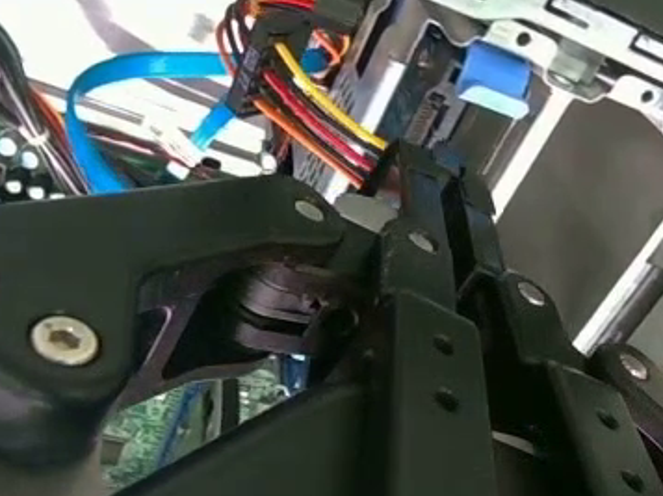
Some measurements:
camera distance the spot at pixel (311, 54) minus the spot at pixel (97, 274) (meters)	0.14
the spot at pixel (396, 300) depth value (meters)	0.09
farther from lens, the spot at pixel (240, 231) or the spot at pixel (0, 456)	spot at pixel (240, 231)
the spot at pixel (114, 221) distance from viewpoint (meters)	0.09
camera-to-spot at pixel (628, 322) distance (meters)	0.20
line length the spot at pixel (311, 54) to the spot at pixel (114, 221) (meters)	0.14
